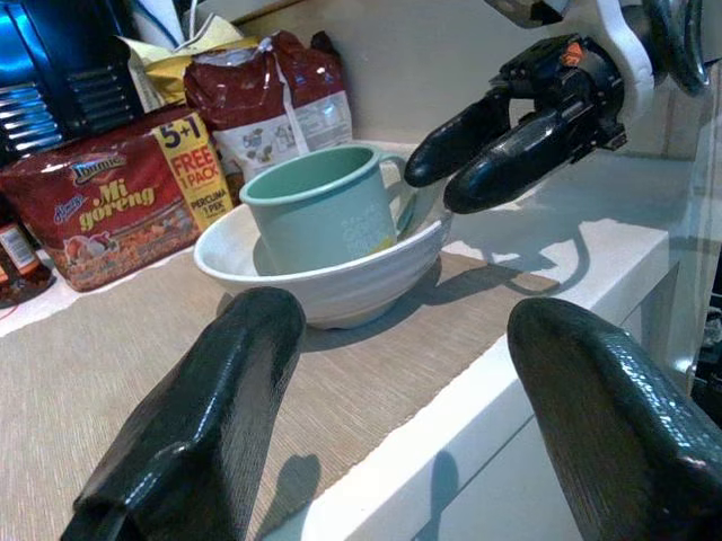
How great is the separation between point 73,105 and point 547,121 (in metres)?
0.56

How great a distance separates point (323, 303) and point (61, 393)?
0.605 feet

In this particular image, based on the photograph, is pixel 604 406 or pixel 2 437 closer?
pixel 604 406

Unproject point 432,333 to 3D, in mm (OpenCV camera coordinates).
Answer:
(38, 36, 260)

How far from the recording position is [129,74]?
56.0cm

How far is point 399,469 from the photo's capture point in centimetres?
18.9

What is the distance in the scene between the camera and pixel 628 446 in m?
0.06

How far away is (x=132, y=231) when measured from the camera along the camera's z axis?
0.43 m

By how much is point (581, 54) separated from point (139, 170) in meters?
0.37

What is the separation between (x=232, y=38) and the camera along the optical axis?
0.60 metres

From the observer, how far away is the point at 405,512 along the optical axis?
0.19 m

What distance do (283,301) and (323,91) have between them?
1.490ft

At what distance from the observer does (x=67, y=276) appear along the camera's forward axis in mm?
418

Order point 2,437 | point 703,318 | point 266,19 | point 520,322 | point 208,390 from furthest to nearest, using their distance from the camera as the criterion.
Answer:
point 266,19 > point 703,318 > point 2,437 > point 520,322 > point 208,390

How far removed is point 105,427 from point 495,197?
234mm

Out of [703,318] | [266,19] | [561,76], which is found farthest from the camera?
[266,19]

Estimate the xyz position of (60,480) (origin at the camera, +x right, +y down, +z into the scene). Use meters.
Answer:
(-0.146, 0.101, 0.218)

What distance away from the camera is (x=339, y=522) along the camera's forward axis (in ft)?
0.57

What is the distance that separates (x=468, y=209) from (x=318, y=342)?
0.12 m

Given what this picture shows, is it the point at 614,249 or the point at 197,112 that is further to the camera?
the point at 197,112

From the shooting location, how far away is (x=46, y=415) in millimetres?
264

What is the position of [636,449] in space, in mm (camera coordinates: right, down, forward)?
(36, 24, 61)
